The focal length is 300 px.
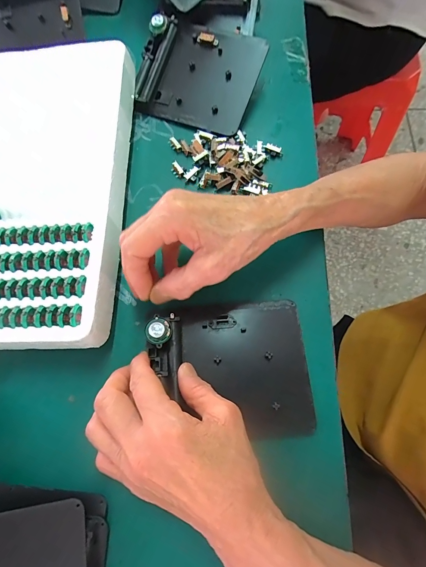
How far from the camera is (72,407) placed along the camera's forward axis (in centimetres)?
23.9

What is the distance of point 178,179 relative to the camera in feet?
1.044

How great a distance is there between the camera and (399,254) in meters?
1.111

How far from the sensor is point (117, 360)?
0.829 feet

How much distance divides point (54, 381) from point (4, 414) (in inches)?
1.81

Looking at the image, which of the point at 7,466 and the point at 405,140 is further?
the point at 405,140

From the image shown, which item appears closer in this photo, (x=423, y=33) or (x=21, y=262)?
(x=21, y=262)

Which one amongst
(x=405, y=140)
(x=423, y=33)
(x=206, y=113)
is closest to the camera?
(x=206, y=113)

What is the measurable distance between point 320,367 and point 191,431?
127 mm

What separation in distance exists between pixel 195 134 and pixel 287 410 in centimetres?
29.0

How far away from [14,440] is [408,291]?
118.9cm

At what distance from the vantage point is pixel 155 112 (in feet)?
1.153

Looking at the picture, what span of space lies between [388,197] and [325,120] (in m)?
1.291

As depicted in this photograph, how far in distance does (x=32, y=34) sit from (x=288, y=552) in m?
0.579

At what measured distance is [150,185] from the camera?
318mm

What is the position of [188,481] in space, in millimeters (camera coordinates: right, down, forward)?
(-14, 117, 170)

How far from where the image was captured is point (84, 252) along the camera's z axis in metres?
0.250

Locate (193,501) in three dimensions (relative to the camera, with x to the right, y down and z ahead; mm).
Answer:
(-12, 131, 172)

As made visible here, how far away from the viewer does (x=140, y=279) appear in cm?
22.4

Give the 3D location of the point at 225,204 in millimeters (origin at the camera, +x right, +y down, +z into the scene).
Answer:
(8, -53, 209)

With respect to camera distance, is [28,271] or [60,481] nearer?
[60,481]

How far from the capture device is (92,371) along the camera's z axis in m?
0.248

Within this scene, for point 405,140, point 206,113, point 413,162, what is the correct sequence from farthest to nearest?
point 405,140, point 206,113, point 413,162
